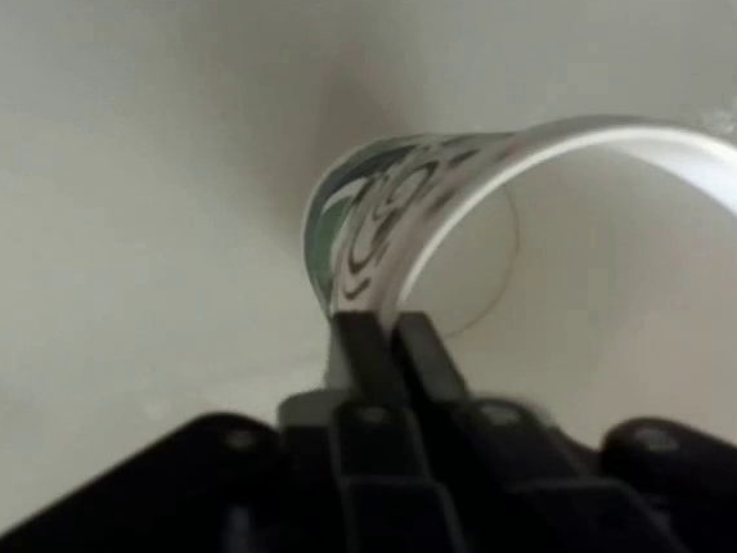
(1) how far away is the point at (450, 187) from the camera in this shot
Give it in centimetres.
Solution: about 17.9 centimetres
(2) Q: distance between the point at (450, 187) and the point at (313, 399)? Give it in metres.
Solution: about 0.057 metres
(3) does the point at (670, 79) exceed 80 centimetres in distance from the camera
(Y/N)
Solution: N
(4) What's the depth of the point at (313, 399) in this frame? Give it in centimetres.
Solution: about 13.9 centimetres
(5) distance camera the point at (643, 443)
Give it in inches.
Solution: about 5.1 inches
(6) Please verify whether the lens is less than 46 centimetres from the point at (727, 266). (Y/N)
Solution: Y
